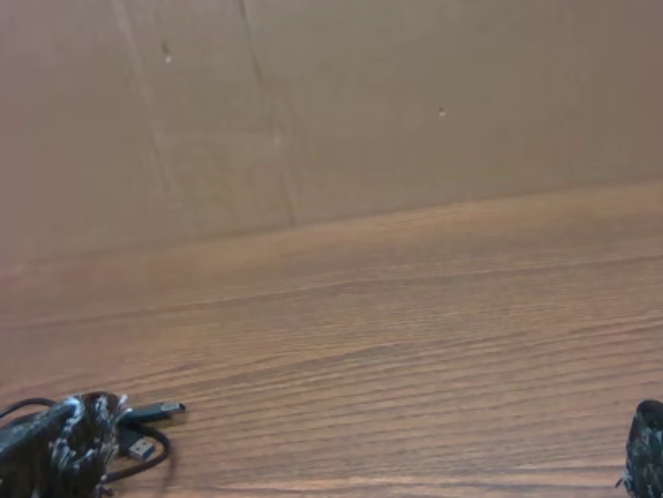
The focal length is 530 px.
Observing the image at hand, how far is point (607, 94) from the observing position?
540 mm

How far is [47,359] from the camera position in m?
0.51

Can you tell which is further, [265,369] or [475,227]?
[475,227]

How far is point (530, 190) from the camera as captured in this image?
602 mm

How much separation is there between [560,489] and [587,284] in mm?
202

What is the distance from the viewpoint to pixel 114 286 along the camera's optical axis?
0.62 m

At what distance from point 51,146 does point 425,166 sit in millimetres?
456

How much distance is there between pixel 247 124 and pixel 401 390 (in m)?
0.38

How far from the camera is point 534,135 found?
1.878 feet

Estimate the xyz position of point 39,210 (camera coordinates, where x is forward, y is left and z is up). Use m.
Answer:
(0.709, 0.375, 0.051)

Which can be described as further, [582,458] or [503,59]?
[503,59]

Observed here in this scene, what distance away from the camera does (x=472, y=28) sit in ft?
1.74

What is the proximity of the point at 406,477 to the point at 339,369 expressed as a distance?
112 millimetres

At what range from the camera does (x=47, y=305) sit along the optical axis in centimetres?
60.8

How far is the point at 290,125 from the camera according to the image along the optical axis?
0.61 metres

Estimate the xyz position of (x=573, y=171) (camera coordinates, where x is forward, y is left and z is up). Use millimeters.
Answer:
(585, -280, 90)

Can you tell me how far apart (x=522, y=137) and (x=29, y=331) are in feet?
1.85

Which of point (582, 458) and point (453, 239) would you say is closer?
point (582, 458)

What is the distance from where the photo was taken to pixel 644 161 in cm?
56.7

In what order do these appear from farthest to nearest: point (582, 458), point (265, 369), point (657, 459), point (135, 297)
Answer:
point (135, 297) > point (265, 369) > point (582, 458) > point (657, 459)

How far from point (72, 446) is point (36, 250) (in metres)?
0.74

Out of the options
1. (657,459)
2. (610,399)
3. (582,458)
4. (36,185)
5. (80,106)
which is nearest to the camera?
(657,459)

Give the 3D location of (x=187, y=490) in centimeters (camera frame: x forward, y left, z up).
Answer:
(33.3, 8.7, -14.8)
